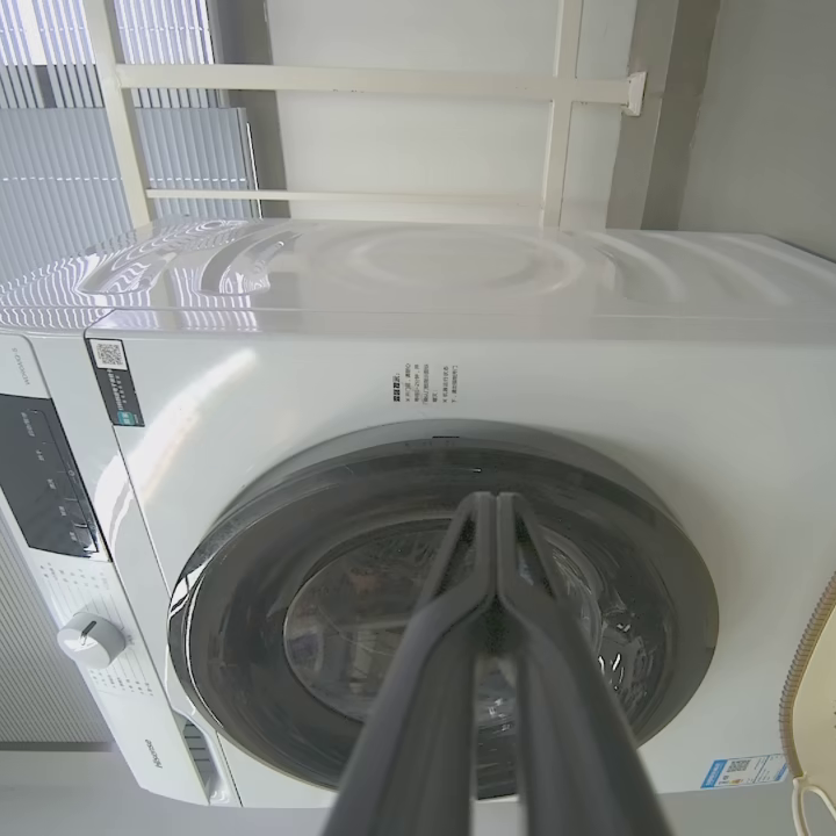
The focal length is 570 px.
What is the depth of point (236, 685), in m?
0.470
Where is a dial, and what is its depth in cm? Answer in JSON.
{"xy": [88, 639], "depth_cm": 47.9}
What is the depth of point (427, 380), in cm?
38.1
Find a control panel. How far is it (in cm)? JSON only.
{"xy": [27, 469], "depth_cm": 41.2}
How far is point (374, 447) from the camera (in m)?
0.377
